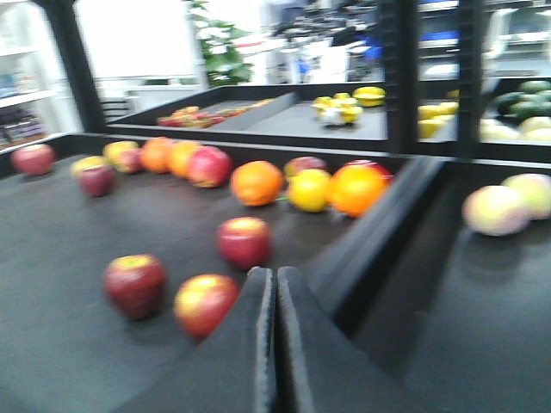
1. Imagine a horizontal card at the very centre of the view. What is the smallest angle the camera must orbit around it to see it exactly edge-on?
24 degrees.
